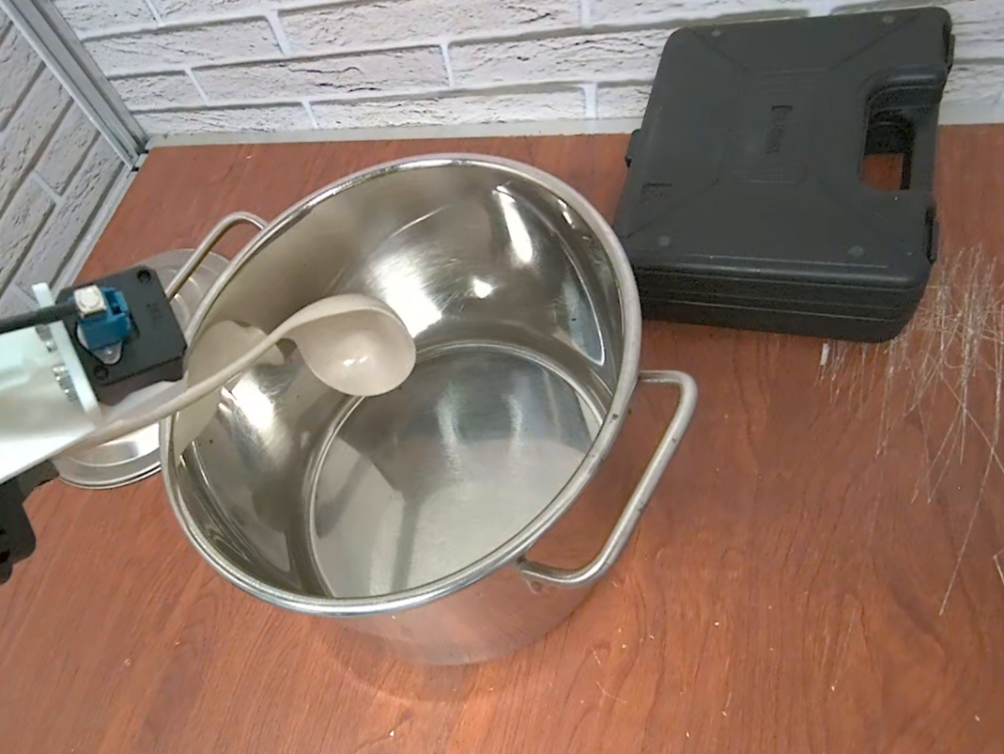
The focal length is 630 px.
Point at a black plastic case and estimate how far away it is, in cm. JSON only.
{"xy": [761, 239], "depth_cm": 40.8}
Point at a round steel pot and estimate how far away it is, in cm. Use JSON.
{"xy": [373, 510], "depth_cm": 48.2}
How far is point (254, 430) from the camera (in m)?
0.458
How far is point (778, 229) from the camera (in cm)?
40.8
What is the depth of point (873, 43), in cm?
44.4
